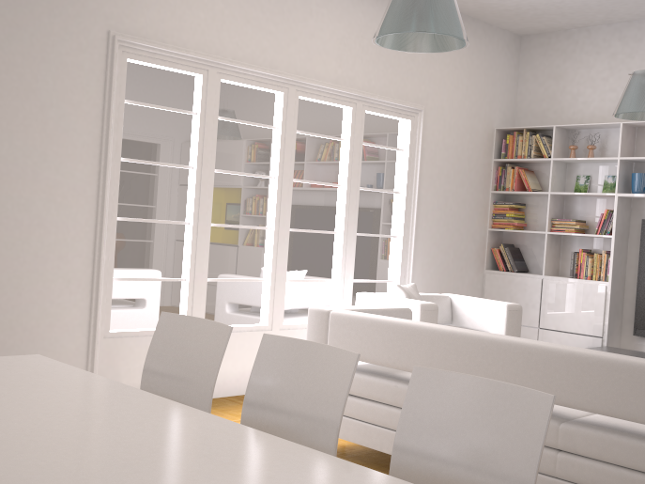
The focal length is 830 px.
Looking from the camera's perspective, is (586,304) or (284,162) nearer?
(284,162)

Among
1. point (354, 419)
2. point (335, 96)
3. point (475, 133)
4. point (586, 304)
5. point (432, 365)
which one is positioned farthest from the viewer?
point (475, 133)

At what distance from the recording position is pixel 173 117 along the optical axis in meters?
5.87

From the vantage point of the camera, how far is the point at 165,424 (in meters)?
2.43

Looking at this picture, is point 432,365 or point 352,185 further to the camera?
point 352,185

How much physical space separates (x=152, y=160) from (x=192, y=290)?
994 millimetres

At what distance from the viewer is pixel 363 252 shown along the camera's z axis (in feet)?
24.3

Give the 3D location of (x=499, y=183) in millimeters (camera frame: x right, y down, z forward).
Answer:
(1822, -599, 8657)

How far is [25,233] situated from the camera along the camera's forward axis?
16.7 ft

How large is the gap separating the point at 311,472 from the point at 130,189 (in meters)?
3.92

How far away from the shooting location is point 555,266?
8342mm

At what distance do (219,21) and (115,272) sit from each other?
1981 millimetres

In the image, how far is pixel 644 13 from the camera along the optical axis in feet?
25.6

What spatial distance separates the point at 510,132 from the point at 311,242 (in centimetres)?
302

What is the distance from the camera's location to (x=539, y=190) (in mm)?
8490

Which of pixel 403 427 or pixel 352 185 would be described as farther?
pixel 352 185

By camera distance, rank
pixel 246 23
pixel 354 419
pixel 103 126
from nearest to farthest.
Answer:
pixel 354 419 → pixel 103 126 → pixel 246 23

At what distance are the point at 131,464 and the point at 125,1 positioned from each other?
13.7 feet

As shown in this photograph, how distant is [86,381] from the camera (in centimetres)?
296

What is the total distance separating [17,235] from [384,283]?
3.58m

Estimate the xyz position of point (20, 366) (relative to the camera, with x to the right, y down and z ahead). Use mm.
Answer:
(-1160, 475, 3144)

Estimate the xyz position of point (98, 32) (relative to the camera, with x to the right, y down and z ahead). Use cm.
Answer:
(-146, -136, 535)

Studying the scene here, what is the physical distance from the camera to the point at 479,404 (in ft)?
7.95
